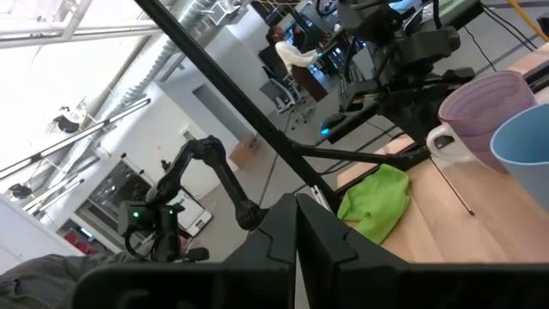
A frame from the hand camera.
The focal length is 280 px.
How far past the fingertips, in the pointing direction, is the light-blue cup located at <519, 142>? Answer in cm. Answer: Close to 14.6 cm.
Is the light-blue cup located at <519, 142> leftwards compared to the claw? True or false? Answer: False.
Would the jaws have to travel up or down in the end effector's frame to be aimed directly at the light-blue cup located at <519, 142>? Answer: It's down.
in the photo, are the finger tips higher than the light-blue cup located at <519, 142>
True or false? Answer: False.
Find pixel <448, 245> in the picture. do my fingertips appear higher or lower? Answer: In the picture, the fingertips appear higher than pixel <448, 245>.
